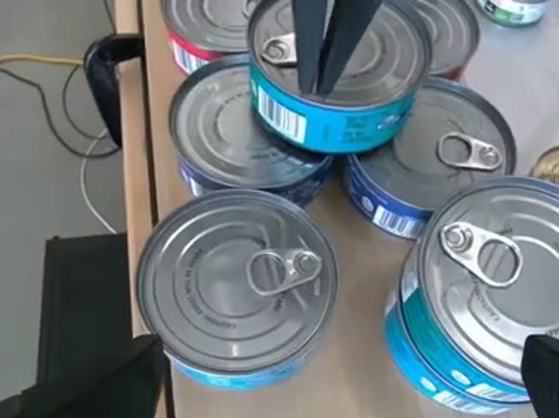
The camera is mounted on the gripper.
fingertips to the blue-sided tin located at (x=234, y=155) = left: 4 cm, up: 3 cm, forward: 13 cm
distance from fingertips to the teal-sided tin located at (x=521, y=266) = 10 cm
